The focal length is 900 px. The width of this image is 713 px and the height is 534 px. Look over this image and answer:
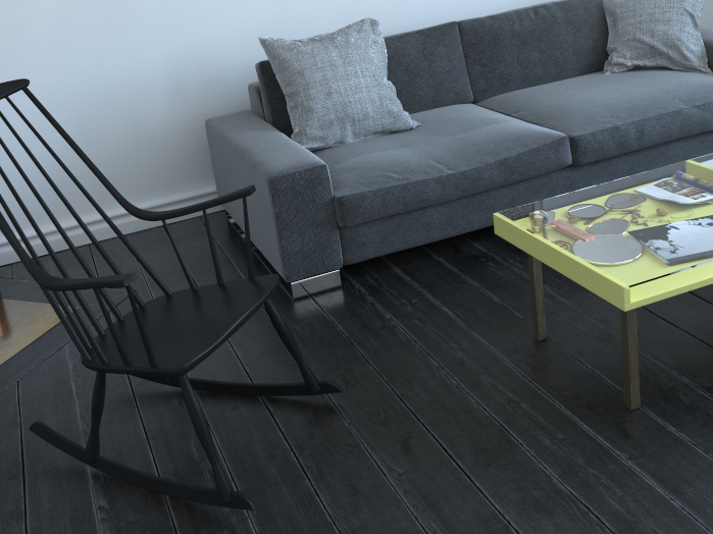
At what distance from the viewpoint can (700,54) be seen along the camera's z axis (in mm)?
3989

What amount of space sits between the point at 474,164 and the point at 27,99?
1925mm

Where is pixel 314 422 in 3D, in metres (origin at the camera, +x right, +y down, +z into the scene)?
(-0.12, 0.43, 2.55)

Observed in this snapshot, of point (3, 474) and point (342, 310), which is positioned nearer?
point (3, 474)

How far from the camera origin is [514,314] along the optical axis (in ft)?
9.74

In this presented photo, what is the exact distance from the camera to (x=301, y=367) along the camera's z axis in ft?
8.48

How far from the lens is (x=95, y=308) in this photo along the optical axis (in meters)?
3.40

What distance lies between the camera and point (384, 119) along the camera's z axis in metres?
3.60

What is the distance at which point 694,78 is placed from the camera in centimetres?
381

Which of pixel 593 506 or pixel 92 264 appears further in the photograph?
pixel 92 264

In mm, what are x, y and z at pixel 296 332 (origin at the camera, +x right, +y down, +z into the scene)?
(-202, 216, 3029)

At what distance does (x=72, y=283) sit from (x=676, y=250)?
9981 millimetres

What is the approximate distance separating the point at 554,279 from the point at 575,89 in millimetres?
1147

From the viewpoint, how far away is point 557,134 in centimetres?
342

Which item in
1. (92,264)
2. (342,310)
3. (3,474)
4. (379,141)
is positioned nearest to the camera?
(3,474)

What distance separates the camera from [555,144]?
339 cm

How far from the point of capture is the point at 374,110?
3.57 metres

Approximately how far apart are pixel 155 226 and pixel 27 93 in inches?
65.7

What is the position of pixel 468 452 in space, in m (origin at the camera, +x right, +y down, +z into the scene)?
(0.28, 0.46, 2.35)

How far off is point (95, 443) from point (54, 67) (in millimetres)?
1955

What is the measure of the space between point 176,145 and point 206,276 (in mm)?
814

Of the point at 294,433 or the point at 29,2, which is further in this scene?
the point at 29,2

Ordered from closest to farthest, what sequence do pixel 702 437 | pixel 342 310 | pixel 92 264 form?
1. pixel 702 437
2. pixel 342 310
3. pixel 92 264
